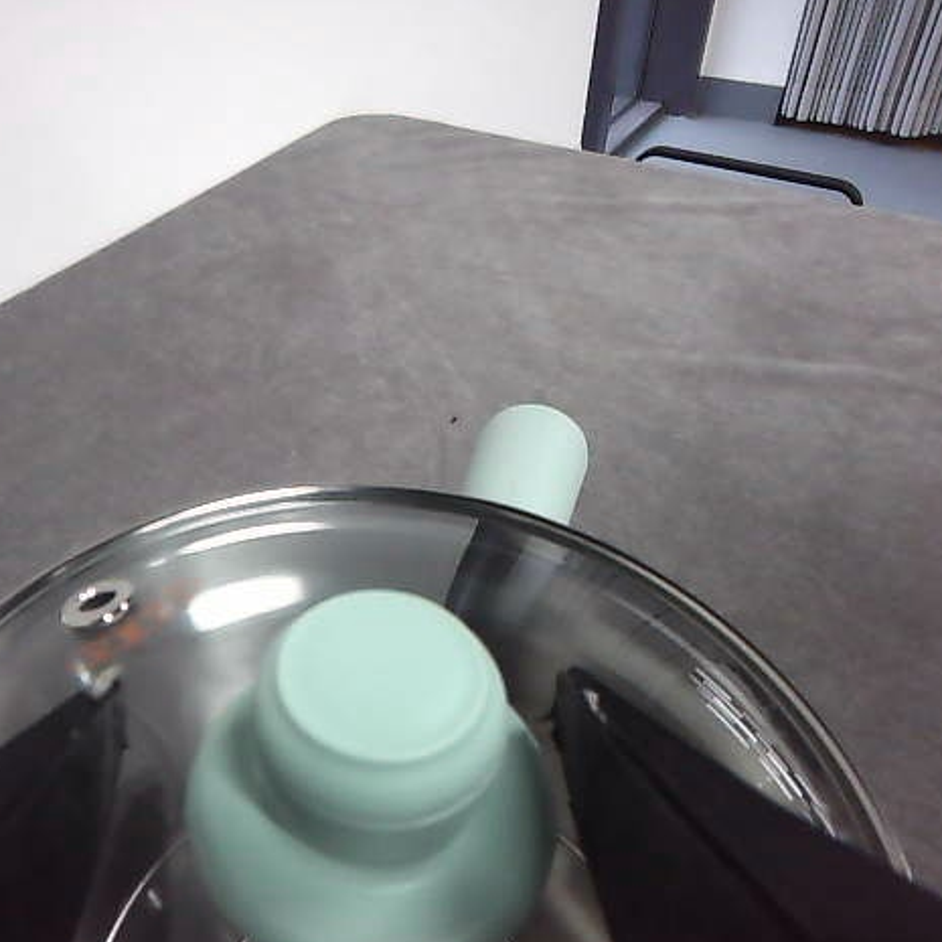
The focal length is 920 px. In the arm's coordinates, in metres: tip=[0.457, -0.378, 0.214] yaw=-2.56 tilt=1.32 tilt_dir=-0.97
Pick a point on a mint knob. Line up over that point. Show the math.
Mint knob: pixel (375, 772)
Going straight down, the gripper lands at: (347, 701)
Error right in the image ≈ 0.004 m
Error up in the image ≈ -0.019 m
Image right, in the arm's axes = (cos(yaw), sin(yaw)) = (cos(-2.56), sin(-2.56)) = (-0.836, -0.549)
Image up, in the arm's axes = (-sin(yaw), cos(yaw)) = (0.549, -0.836)
Move = error right · image right + error up · image up = 0.004 · (-0.836, -0.549) + (-0.019) · (0.549, -0.836) = (-0.014, 0.014) m
Target = tip + move = (0.457, -0.378) + (-0.014, 0.014) = (0.443, -0.364) m
Length of the move = √((-0.014)² + 0.014²) = 0.01980 m
Lined up already (within 0.02 m)? 0.01980 < 0.02, so yes
